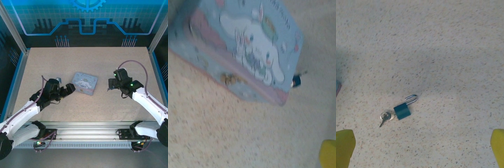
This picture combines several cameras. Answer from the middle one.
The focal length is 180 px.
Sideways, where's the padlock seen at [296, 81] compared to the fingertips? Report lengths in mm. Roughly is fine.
144 mm to the right
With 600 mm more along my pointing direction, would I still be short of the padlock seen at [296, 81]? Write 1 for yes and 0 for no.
0
